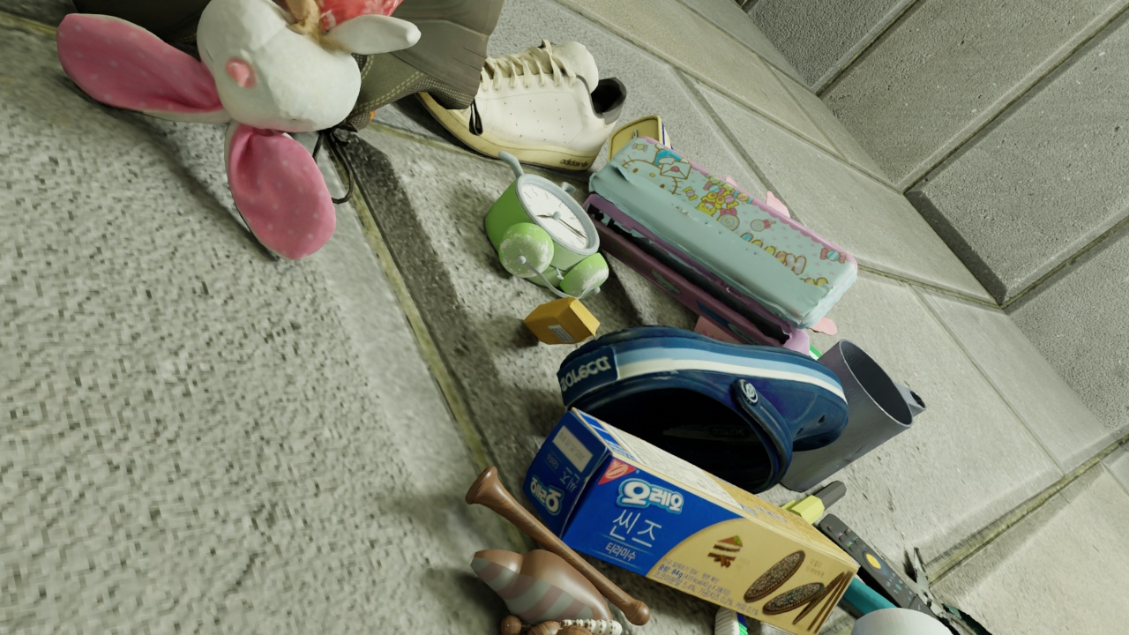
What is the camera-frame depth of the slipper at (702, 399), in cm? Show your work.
Edge pixels: (595, 339), (827, 445)
Actual span parallel to the image plane ~ 16.5 cm
Apparent span = sqrt((827 - 595)**2 + (445 - 339)**2) = 255 px
Focal length ~ 810 px
Distance = focal length * actual span / apparent span = 810 * 16.5 / 255 = 52.4 cm
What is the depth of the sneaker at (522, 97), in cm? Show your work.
Edge pixels: (417, 95), (612, 131)
Actual span parallel to the image plane ~ 17.0 cm
Apparent span = sqrt((612 - 417)**2 + (131 - 95)**2) = 198 px
Distance = focal length * actual span / apparent span = 810 * 17.0 / 198 = 69.5 cm
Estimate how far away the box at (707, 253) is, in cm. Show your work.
Edge pixels: (610, 156), (825, 316)
Actual span parallel to the image plane ~ 21.0 cm
Apparent span = sqrt((825 - 610)**2 + (316 - 156)**2) = 268 px
Distance = focal length * actual span / apparent span = 810 * 21.0 / 268 = 63.5 cm
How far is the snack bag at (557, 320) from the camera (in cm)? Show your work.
Edge pixels: (523, 321), (599, 321)
Actual span parallel to the image plane ~ 4.7 cm
Apparent span = 599 - 523 = 76 px
Distance = focal length * actual span / apparent span = 810 * 4.7 / 76 = 50.1 cm
